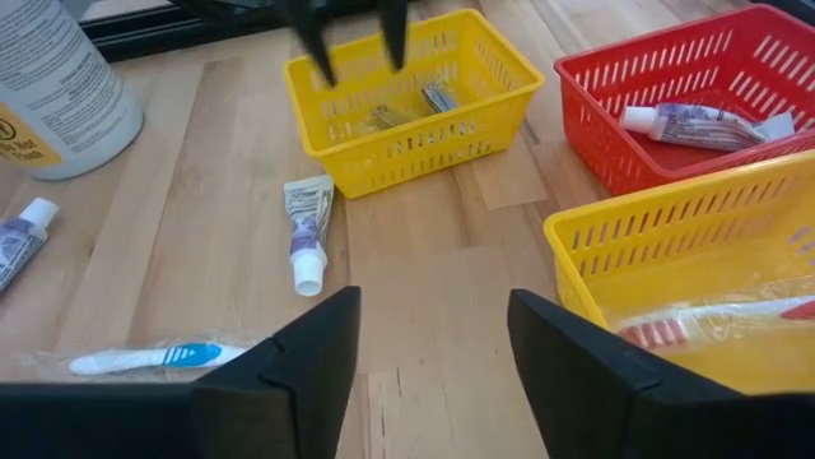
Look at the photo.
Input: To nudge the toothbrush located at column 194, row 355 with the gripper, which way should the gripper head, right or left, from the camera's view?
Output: left
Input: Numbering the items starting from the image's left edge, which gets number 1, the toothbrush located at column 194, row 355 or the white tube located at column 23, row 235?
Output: the white tube
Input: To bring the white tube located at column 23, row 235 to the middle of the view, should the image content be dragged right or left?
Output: right
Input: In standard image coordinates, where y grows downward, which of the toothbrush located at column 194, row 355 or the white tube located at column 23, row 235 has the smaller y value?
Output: the white tube
